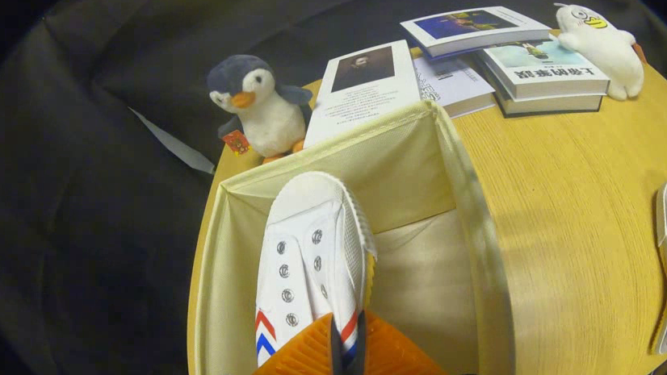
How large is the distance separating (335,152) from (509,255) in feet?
0.70

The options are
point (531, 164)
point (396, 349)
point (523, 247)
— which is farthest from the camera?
point (531, 164)

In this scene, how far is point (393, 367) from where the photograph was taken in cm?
7.7

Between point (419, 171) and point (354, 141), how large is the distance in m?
0.07

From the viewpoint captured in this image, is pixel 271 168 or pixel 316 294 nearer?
pixel 316 294

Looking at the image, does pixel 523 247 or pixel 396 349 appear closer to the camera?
pixel 396 349

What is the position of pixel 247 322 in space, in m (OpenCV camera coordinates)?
(-0.075, 0.128, 0.188)

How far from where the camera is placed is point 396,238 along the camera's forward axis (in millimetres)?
291

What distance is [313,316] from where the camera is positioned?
0.13 metres

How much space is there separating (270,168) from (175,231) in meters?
0.71

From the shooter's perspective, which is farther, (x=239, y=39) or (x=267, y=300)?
(x=239, y=39)

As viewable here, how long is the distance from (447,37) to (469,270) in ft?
1.22

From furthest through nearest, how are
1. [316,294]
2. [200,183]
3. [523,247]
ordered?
[200,183]
[523,247]
[316,294]

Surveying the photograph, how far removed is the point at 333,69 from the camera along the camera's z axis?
1.492 feet

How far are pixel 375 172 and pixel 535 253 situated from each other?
196 mm

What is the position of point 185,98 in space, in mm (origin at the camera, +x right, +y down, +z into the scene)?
(-462, -328, 693)

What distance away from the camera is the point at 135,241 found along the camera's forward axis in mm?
594

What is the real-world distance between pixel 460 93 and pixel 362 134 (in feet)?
0.81

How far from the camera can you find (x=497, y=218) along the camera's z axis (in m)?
0.25

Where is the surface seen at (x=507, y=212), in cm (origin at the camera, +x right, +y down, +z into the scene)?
(19.2, 2.7, 24.7)

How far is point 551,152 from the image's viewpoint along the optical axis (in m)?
0.25

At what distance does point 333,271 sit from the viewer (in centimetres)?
13.2

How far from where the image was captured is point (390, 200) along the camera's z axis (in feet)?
0.81
